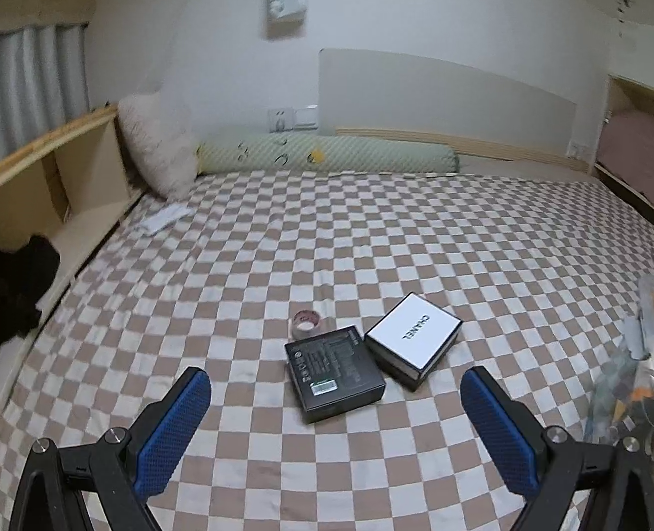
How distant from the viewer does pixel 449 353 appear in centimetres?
41.4

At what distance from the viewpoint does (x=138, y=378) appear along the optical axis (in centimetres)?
35.6

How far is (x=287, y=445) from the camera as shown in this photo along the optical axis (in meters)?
0.32

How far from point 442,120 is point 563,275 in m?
0.74

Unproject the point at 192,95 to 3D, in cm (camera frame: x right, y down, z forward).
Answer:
(-47.1, -60.2, 88.3)

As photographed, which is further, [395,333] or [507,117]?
[507,117]

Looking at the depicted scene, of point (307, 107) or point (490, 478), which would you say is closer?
point (490, 478)

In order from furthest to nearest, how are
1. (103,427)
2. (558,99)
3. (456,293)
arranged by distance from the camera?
(558,99)
(456,293)
(103,427)

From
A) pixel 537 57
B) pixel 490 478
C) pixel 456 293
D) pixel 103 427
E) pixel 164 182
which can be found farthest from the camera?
pixel 537 57

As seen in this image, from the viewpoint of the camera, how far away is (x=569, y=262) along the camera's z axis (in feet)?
1.92

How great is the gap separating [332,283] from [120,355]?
38.1 cm

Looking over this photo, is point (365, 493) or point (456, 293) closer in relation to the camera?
point (365, 493)

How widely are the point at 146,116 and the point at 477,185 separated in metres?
1.02

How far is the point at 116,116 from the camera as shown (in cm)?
60.3

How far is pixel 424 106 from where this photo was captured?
972 millimetres

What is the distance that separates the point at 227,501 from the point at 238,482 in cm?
2.7

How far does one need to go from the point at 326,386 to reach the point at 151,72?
1137mm

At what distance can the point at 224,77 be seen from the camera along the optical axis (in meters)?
0.86

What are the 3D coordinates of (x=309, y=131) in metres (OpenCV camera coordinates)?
(-0.064, -0.476, 1.015)

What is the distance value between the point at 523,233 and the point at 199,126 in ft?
3.58

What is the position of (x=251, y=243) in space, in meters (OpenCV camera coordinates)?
(-0.158, -0.046, 0.633)

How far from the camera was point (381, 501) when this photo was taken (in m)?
0.25

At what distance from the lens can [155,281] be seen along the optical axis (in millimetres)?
512
